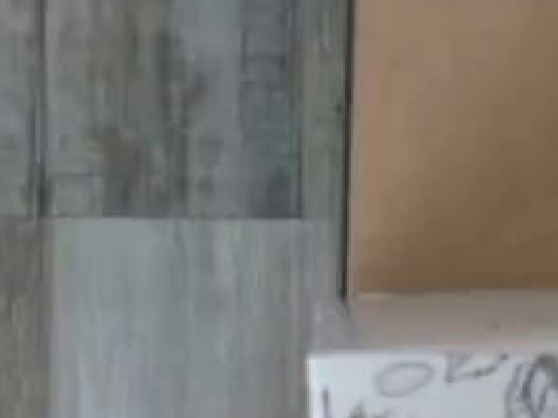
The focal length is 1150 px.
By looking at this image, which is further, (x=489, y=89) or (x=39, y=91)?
(x=39, y=91)

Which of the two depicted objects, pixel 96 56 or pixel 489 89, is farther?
pixel 96 56

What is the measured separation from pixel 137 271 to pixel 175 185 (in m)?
0.03

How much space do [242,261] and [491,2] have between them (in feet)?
0.41

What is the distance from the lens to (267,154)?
37.8cm

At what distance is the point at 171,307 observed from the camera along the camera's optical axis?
37.7cm

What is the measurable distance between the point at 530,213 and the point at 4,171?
17.8 cm

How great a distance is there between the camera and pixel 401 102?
302 millimetres

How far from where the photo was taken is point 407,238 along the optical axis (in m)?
0.30

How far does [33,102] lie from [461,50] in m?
0.15

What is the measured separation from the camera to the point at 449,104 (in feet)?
0.99

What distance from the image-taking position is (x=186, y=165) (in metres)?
0.38

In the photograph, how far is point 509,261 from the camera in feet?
0.98

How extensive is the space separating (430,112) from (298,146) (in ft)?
0.27

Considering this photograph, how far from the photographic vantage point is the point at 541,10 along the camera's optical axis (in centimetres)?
30.0

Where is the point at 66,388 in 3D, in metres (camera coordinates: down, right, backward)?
(0.058, -0.069, -0.378)

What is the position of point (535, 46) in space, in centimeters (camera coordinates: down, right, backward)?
(-4.2, 6.7, -30.0)

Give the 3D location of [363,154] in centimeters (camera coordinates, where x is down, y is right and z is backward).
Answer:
(-1.4, 2.2, -30.3)

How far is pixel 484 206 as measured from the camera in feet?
0.98

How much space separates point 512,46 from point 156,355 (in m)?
0.15
